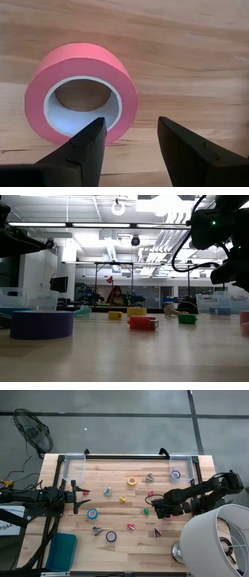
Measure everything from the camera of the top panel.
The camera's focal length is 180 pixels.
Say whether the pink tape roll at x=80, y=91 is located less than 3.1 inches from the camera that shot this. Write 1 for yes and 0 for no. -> 0
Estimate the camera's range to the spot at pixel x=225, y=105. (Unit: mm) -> 158
